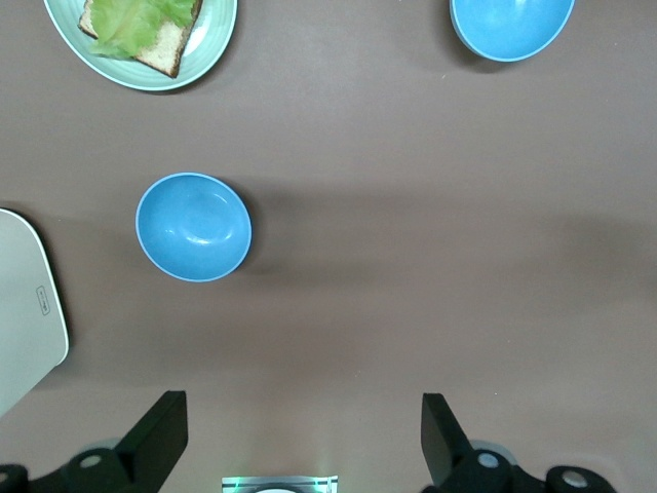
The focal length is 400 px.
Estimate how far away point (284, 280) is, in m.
0.561
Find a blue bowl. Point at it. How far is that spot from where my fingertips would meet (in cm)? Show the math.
Where the fingertips would meet: pixel (306, 401), depth ≈ 16.4 cm
Blue bowl: pixel (192, 223), depth ≈ 51.4 cm
Forward = object depth - fingertip depth = 51.4 - 16.4 = 35.0 cm
Right of the fingertips ≈ -17.0 cm
Down from the fingertips ≈ -9.8 cm
Total distance = √(forward² + right² + down²) = √(35.0² + (-17.0)² + (-9.8)²) = 40.1 cm
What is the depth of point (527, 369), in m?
0.638
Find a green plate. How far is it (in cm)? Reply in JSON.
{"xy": [216, 23], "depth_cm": 44.7}
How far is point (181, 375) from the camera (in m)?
0.601
